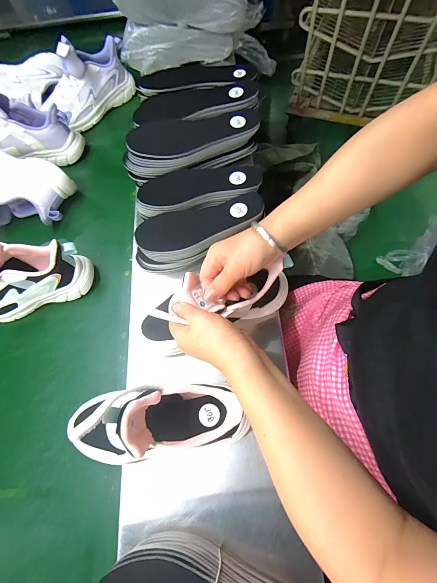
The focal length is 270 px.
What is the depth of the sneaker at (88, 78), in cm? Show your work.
Opposite edges: (41, 109), (119, 39)
Physical size across the line of sight ≈ 23.7 cm
Apparent size = √((119 - 41)² + (109 - 39)²) = 105 px
Distance from the camera = focal length · physical size / apparent size = 270 · 23.7 / 105 = 60.9 cm
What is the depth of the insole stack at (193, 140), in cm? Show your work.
Opposite edges: (124, 158), (260, 118)
Physical size across the line of sight ≈ 26.2 cm
Apparent size = √((260 - 124)² + (158 - 118)²) = 142 px
Distance from the camera = focal length · physical size / apparent size = 270 · 26.2 / 142 = 49.8 cm
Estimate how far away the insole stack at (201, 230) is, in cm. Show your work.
Opposite edges: (135, 244), (263, 214)
Physical size across the line of sight ≈ 21.5 cm
Apparent size = √((263 - 135)² + (244 - 214)²) = 131 px
Distance from the camera = focal length · physical size / apparent size = 270 · 21.5 / 131 = 44.3 cm
